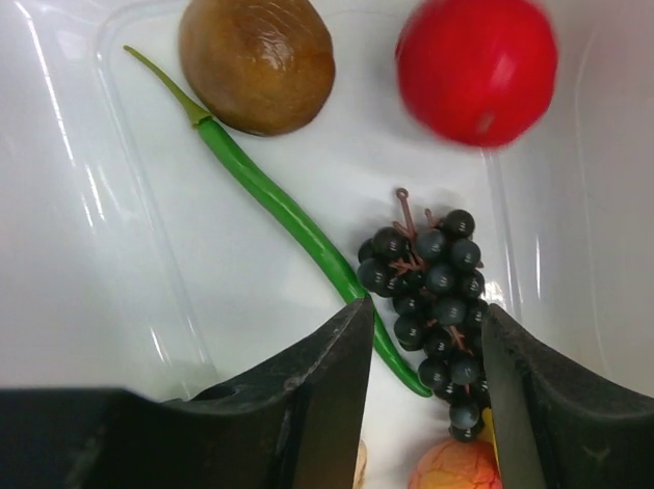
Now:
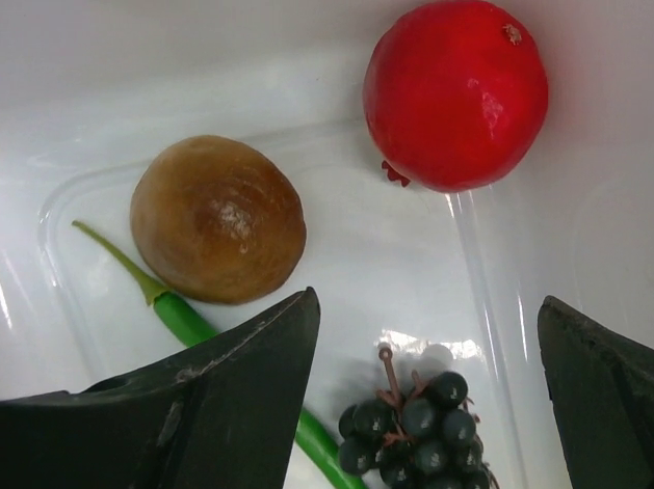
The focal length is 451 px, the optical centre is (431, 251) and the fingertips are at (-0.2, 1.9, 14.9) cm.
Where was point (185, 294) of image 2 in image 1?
[226, 121]
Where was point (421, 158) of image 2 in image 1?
out of view
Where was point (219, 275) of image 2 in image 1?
[260, 94]
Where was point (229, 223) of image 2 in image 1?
[270, 44]
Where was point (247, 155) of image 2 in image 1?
out of view
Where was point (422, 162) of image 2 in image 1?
out of view
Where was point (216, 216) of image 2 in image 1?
[259, 35]
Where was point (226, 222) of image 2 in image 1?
[267, 42]
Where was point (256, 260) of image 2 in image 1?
[292, 84]
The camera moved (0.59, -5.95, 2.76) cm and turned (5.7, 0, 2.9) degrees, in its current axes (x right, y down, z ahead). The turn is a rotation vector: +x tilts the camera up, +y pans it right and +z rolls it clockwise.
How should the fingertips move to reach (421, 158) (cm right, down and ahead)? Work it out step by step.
Match in image 1: out of view, so can't triangulate
Depth by eye ~ 17.3 cm
Right of the camera = (x - centre x) * depth / focal length = (421 - 431) * 17.3 / 451 = -0.4 cm
Down from the camera = (y - centre y) * depth / focal length = (158 - 251) * 17.3 / 451 = -3.6 cm
Offset = (right, down, depth) - fingertips = (-0.4, -3.6, 17.3) - (-0.2, 1.9, 14.9) = (-0.2, -5.5, 2.4) cm
Between the fingers? no
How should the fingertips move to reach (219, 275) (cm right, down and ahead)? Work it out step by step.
Match in image 1: (260, 94)
Lens distortion: small
With the camera's turn undone = (260, 94) rotated by (-5.7, 0, -2.9) degrees = (258, 151)
Disparity in y = 151 - 275 = -124 px
Pixels from centre = 151 - 251 = -100 px
Depth = (focal length * move down - pixels from centre * move ahead) / disparity = (451 * (-5.95) - (-100) * 2.76) / (-124) = (-2683.45 - (-276)) / (-124) = -2407.45 / (-124) = 19.4 cm
Right of the camera = (x - centre x) * depth / focal length = (219 - 431) * 19.4 / 451 = -9.1 cm
Down from the camera = (y - centre y) * depth / focal length = (275 - 251) * 19.4 / 451 = 1.0 cm
Offset = (right, down, depth) - fingertips = (-9.1, 1.0, 19.4) - (-0.2, 1.9, 14.9) = (-8.9, -0.9, 4.5) cm
Between the fingers? no
